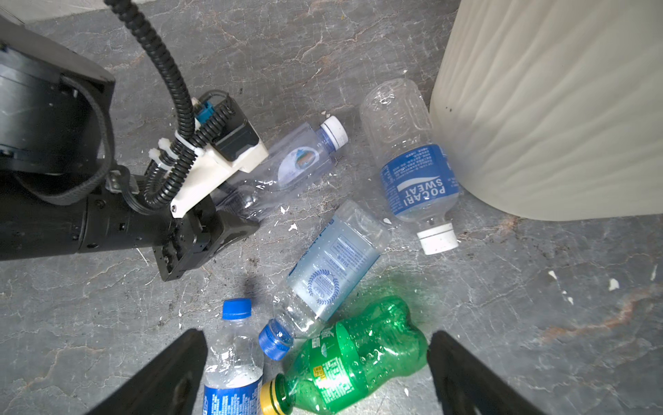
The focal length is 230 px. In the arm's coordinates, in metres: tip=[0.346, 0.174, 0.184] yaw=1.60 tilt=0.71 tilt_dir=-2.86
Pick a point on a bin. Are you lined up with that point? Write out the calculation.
Bin: at (556, 107)
Going straight down, the gripper lands at: (341, 297)
Offset right in the image ≈ 0.118 m
Offset up in the image ≈ 0.099 m
Image right, in the arm's axes = (cos(yaw), sin(yaw)) = (cos(1.60), sin(1.60)) = (-0.029, 1.000)
Image up, in the arm's axes = (-sin(yaw), cos(yaw)) = (-1.000, -0.029)
Move = offset right × image right + offset up × image up = 0.118 × (-0.029, 1.000) + 0.099 × (-1.000, -0.029) = (-0.102, 0.115) m
Target = tip + move = (0.346, 0.174) + (-0.102, 0.115) = (0.244, 0.289) m
Length of the move = √((-0.102)² + 0.115²) = 0.154 m
Lined up (within 0.02 m)? 0.154 ≥ 0.02, so no
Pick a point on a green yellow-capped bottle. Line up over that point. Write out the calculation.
Green yellow-capped bottle: at (358, 355)
Going straight down, the gripper lands at: (341, 297)
Offset right in the image ≈ 0.014 m
Offset up in the image ≈ -0.044 m
Image right, in the arm's axes = (cos(yaw), sin(yaw)) = (cos(1.60), sin(1.60)) = (-0.029, 1.000)
Image up, in the arm's axes = (-sin(yaw), cos(yaw)) = (-1.000, -0.029)
Move = offset right × image right + offset up × image up = 0.014 × (-0.029, 1.000) + (-0.044) × (-1.000, -0.029) = (0.044, 0.015) m
Target = tip + move = (0.346, 0.174) + (0.044, 0.015) = (0.390, 0.189) m
Length of the move = √(0.044² + 0.015²) = 0.046 m
Lined up to begin with (within 0.02 m)? 0.046 ≥ 0.02, so no
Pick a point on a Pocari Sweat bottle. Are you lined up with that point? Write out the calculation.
Pocari Sweat bottle: at (416, 172)
Going straight down, the gripper lands at: (341, 297)
Offset right in the image ≈ 0.070 m
Offset up in the image ≈ 0.101 m
Image right, in the arm's axes = (cos(yaw), sin(yaw)) = (cos(1.60), sin(1.60)) = (-0.029, 1.000)
Image up, in the arm's axes = (-sin(yaw), cos(yaw)) = (-1.000, -0.029)
Move = offset right × image right + offset up × image up = 0.070 × (-0.029, 1.000) + 0.101 × (-1.000, -0.029) = (-0.103, 0.067) m
Target = tip + move = (0.346, 0.174) + (-0.103, 0.067) = (0.243, 0.241) m
Length of the move = √((-0.103)² + 0.067²) = 0.123 m
Lined up (within 0.02 m)? 0.123 ≥ 0.02, so no
